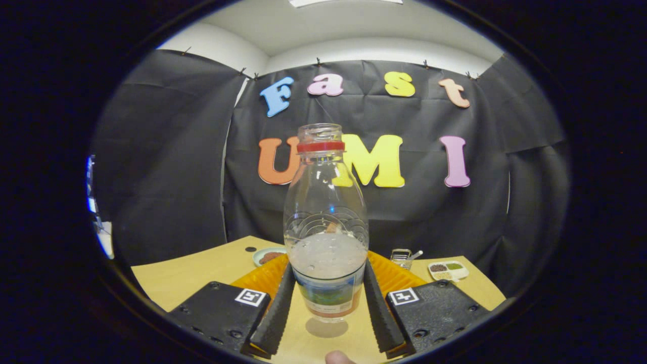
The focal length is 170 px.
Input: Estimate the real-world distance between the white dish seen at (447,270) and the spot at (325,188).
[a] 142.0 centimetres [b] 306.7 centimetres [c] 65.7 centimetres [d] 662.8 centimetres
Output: [c] 65.7 centimetres
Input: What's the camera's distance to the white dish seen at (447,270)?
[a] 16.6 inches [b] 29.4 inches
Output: [a] 16.6 inches
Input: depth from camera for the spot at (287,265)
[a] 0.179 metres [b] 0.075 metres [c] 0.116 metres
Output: [c] 0.116 metres
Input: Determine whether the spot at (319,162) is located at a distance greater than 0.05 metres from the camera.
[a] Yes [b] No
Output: [a] Yes
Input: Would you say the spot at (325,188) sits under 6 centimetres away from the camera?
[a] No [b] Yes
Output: [a] No
